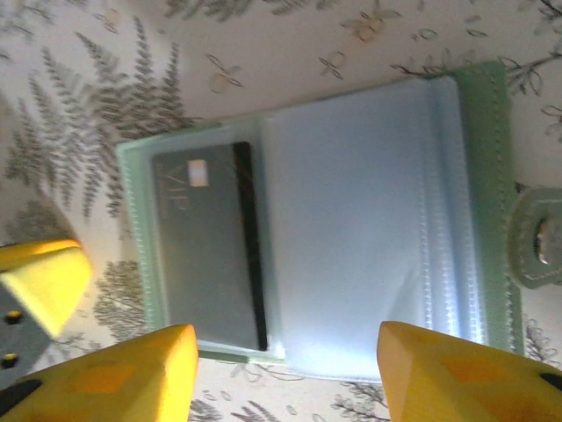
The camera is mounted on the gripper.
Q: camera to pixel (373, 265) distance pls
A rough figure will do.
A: 12 centimeters
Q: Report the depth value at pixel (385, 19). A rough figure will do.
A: 12 centimeters
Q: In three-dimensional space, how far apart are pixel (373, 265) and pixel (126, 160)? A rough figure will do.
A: 13 centimeters
